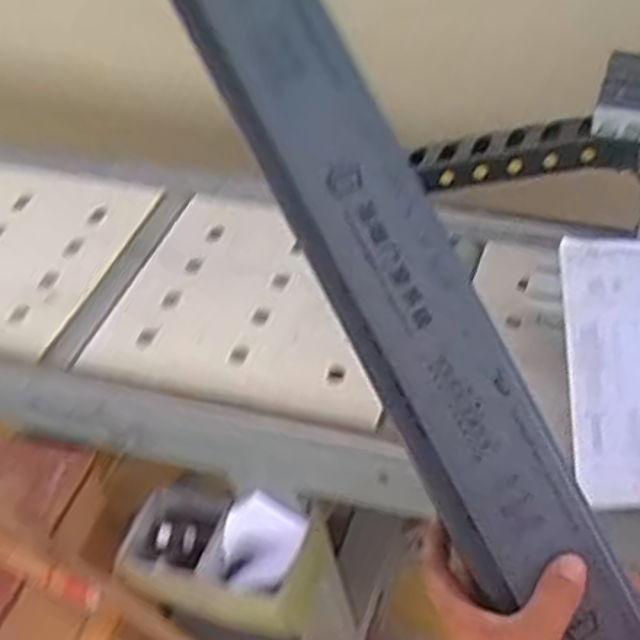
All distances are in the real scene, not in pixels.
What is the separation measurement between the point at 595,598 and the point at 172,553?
2.181ft

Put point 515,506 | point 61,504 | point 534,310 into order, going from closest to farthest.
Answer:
point 515,506 → point 534,310 → point 61,504

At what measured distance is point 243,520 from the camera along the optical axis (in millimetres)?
987

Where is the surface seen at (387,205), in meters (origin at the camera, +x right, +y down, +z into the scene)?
(0.043, -0.069, 0.517)

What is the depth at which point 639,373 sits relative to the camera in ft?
2.571

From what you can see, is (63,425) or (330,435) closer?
(330,435)

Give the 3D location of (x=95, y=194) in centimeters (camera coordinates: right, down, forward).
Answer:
(-29.4, -16.7, 120.2)

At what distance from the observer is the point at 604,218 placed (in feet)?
3.254

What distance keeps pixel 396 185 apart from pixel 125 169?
2.543 ft

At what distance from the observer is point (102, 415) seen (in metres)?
0.983

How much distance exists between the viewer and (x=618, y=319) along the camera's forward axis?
0.813 meters

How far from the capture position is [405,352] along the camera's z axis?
512 mm

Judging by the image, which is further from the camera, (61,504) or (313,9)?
(61,504)

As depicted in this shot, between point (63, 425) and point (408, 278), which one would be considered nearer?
point (408, 278)

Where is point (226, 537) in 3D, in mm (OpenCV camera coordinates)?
(-104, 251, 988)

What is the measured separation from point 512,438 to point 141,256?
0.721 metres

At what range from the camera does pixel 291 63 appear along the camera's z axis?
514mm

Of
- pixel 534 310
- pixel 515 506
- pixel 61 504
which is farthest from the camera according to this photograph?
pixel 61 504

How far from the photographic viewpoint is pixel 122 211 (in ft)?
3.814

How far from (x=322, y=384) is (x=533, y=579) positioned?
0.456m

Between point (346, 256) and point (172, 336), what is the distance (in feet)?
1.731

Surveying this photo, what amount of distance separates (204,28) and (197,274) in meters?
0.557

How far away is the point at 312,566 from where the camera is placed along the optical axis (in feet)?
3.287
